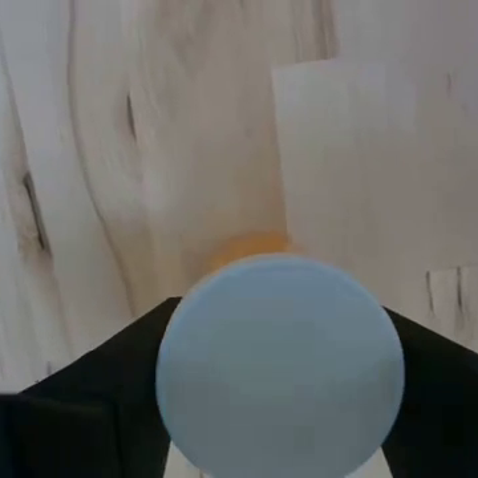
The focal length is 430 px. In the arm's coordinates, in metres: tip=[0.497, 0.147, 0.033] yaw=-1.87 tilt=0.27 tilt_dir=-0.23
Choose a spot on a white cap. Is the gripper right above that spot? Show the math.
White cap: at (280, 365)
Spot straight below the gripper: (272, 318)
Error right in the picture ~ 0.000 m
Error up in the picture ~ 0.001 m
Picture right, in the arm's axes = (cos(yaw), sin(yaw)) = (cos(-1.87), sin(-1.87)) = (-0.295, -0.956)
Picture up, in the arm's axes = (-sin(yaw), cos(yaw)) = (0.956, -0.295)
Move = error right * picture right + error up * picture up = 0.000 * (-0.295, -0.956) + 0.001 * (0.956, -0.295) = (0.001, 0.000) m
Goal = tip + move = (0.497, 0.147) + (0.001, 0.000) = (0.498, 0.147) m
Length of the move = sqrt(0.001**2 + 0.000**2) = 0.001 m
Lined up (within 0.02 m)? 0.001 < 0.02, so yes
